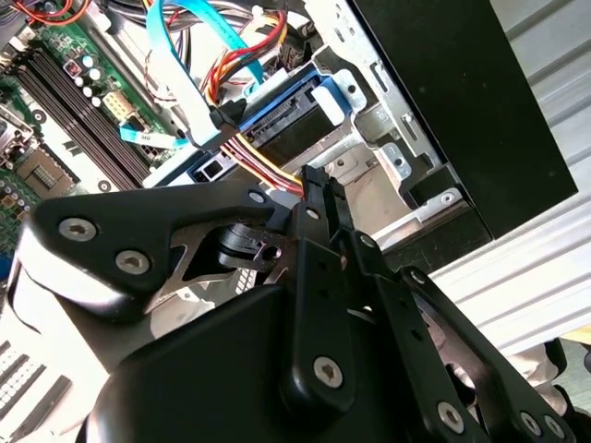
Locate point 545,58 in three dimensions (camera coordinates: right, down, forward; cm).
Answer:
(19.1, -12.3, 27.6)

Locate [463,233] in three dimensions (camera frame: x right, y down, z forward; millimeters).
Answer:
(69, 6, 148)

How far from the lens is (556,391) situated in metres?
0.726

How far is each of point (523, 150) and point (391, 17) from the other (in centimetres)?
6.8

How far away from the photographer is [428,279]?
12.7 centimetres

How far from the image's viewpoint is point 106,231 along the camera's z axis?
74 millimetres

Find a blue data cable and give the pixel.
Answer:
[162,46]

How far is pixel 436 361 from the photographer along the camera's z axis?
0.082 meters

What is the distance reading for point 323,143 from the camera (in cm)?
15.8

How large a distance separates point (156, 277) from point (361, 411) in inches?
1.84

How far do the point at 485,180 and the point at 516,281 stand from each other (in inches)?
10.77

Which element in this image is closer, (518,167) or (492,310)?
(518,167)

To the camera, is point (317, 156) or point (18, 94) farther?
point (18, 94)

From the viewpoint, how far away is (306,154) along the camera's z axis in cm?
16.0

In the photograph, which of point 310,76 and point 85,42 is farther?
point 85,42

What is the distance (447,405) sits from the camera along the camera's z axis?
0.071 meters

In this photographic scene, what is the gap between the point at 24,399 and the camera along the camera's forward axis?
1.076 feet

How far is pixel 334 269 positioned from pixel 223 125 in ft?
0.190
